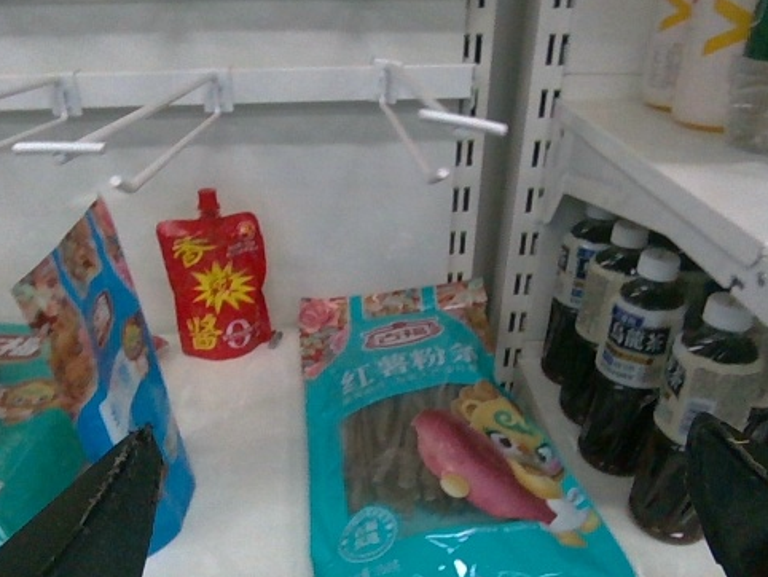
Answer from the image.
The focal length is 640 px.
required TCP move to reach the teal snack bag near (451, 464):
2.3 in to the right / 10.1 in down / 10.4 in forward.
